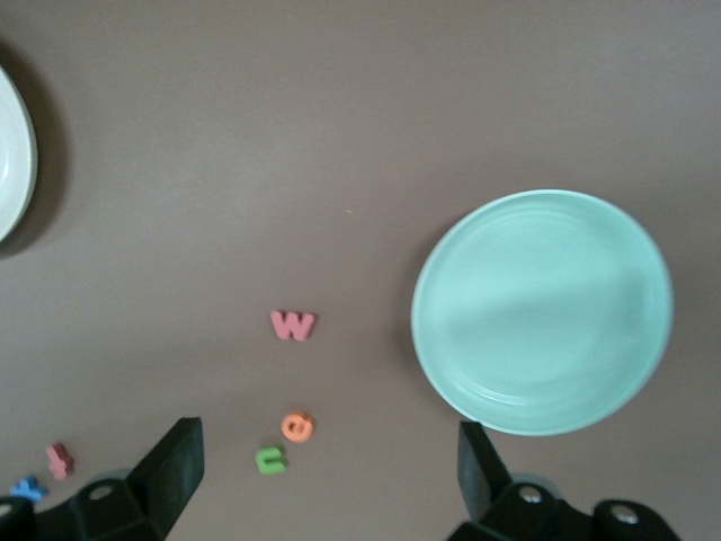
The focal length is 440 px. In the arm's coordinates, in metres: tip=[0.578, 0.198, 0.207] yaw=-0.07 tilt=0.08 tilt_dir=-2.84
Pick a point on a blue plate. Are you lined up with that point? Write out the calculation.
Blue plate: pixel (542, 315)
Where the gripper would land: (365, 307)
Offset right in the picture ≈ 0.146 m
Offset up in the picture ≈ -0.005 m
Picture right, in the arm's axes = (cos(yaw), sin(yaw)) = (cos(-0.07), sin(-0.07)) = (0.998, -0.070)
Picture up, in the arm's axes = (-sin(yaw), cos(yaw)) = (0.070, 0.998)
Move = offset right · picture right + offset up · picture up = 0.146 · (0.998, -0.070) + (-0.005) · (0.070, 0.998) = (0.145, -0.015) m
Target = tip + move = (0.578, 0.198) + (0.145, -0.015) = (0.723, 0.183) m
Length of the move = √(0.145² + (-0.015)²) = 0.146 m
Lined up (within 0.02 m)? 0.146 ≥ 0.02, so no
